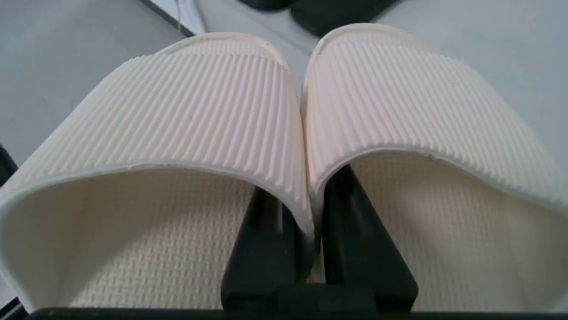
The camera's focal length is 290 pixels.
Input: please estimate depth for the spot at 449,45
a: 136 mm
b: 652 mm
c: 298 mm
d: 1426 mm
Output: c: 298 mm
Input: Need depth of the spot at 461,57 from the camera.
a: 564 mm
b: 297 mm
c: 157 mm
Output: b: 297 mm
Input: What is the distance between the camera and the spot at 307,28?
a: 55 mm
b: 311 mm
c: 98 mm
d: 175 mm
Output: b: 311 mm
